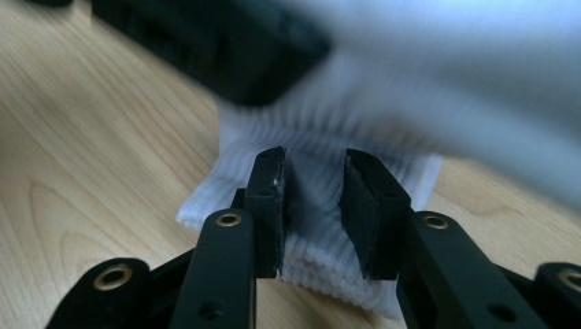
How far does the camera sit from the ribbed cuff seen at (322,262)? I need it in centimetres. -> 8.7
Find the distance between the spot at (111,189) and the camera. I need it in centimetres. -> 12.5
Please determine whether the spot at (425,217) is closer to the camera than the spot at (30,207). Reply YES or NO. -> YES.
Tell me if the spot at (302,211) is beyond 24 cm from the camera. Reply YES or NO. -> NO.
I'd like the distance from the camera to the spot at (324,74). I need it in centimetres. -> 6.9
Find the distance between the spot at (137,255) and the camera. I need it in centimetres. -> 11.1
